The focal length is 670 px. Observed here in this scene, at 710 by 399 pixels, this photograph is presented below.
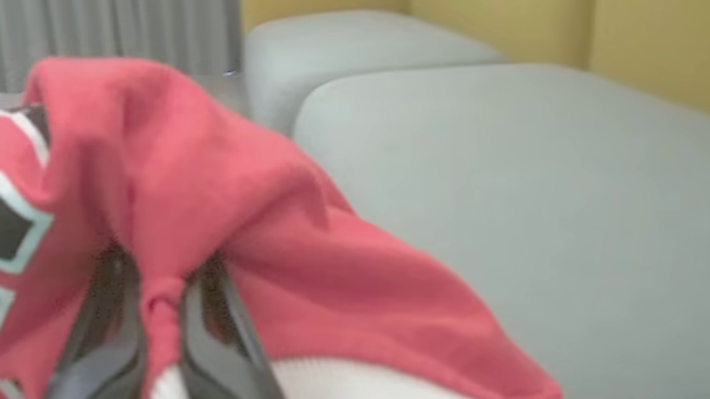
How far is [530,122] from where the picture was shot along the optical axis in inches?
40.18

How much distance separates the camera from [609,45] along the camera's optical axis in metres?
1.484

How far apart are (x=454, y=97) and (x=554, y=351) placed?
2.321 ft

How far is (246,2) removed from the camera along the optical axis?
8.754 feet

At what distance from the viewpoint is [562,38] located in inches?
63.55

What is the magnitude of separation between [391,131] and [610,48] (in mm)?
647

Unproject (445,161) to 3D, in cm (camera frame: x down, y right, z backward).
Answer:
(-4.6, 10.4, -88.9)

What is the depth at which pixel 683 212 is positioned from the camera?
719mm

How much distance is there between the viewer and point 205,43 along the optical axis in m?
3.354

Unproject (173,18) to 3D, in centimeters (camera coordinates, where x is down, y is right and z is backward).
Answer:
(-91.9, -89.5, -328.3)

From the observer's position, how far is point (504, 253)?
2.179 ft

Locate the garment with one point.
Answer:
(158, 191)

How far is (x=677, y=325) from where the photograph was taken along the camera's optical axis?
1.824ft

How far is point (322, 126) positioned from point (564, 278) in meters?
0.677

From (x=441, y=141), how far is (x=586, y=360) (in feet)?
1.562
